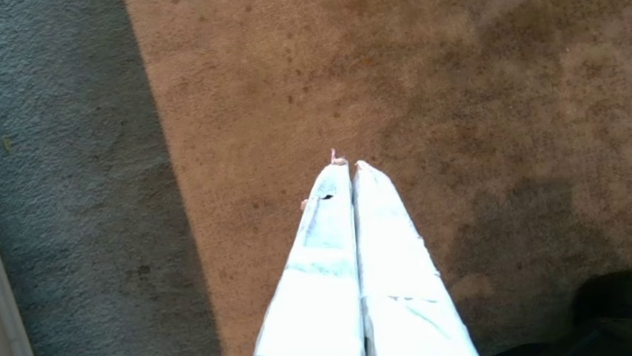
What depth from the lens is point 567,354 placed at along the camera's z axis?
0.353m

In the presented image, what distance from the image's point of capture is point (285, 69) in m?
0.523

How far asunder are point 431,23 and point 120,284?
18.67 inches

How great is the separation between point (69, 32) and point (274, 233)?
1.082ft

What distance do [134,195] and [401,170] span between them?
0.315m

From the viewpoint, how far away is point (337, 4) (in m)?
0.517

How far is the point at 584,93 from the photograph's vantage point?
52.1 cm

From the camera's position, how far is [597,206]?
1.743 feet

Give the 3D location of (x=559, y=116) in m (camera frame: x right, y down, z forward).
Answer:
(0.275, -0.069, 0.524)

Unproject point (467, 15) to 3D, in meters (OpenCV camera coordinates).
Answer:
(0.167, -0.179, 0.516)

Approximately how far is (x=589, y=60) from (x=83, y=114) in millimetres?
578

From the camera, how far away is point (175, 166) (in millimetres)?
532

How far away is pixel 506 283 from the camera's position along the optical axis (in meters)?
0.540

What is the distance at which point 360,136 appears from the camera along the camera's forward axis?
52.8cm

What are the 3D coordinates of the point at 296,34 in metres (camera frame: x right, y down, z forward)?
(-0.023, -0.160, 0.520)

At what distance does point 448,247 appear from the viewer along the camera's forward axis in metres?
0.537

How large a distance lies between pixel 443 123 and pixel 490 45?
99 mm

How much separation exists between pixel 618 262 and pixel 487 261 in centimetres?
15.4
